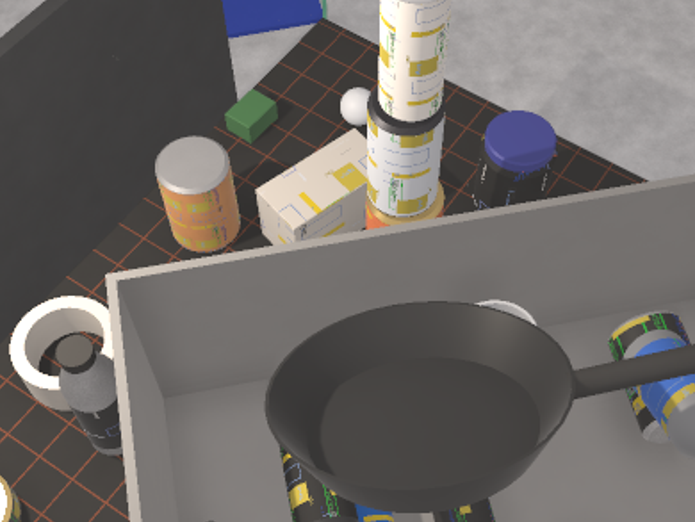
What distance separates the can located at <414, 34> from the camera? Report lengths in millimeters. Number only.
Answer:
752
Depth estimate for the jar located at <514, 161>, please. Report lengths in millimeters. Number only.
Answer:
1014
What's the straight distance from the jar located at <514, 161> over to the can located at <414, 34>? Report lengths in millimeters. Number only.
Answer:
295
